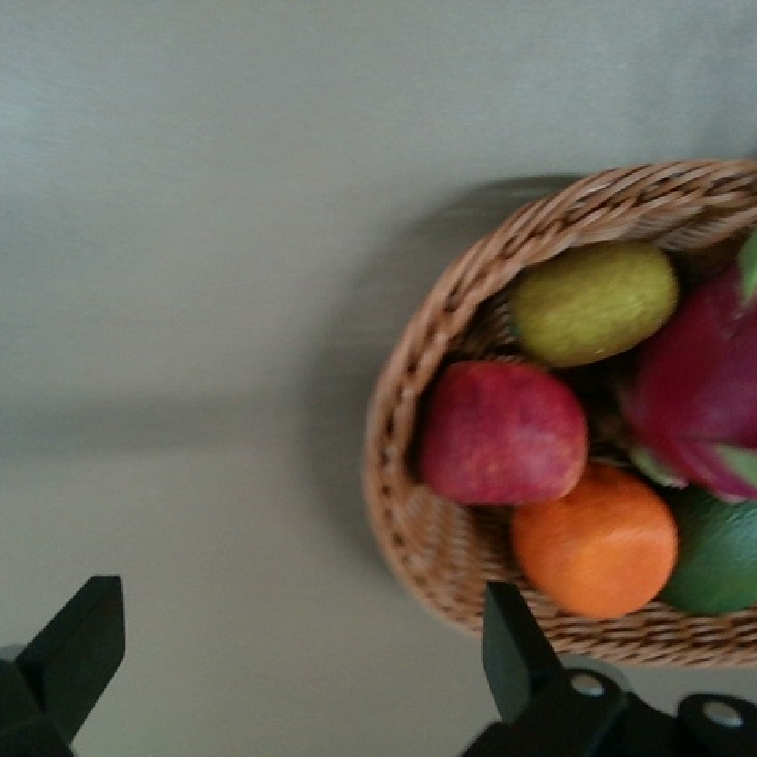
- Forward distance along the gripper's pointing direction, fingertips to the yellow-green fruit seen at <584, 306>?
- Around 82 millimetres forward.
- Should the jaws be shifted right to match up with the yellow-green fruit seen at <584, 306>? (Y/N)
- Y
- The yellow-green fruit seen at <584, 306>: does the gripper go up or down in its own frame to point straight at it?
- You'd move up.
